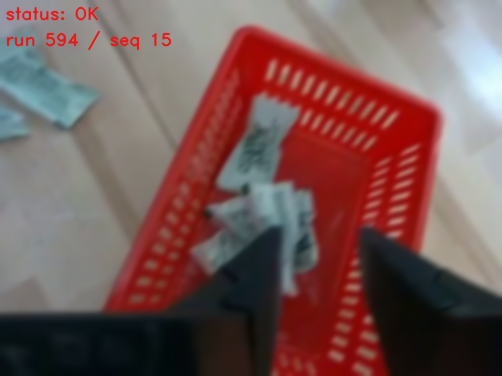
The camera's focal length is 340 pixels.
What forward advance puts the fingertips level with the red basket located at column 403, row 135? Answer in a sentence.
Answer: Projected onto the approach axis, the distance from the fingertips to the red basket located at column 403, row 135 comes to 9.6 centimetres.
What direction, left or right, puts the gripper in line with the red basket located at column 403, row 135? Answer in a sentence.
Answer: Measured against the claw, the red basket located at column 403, row 135 lies right.
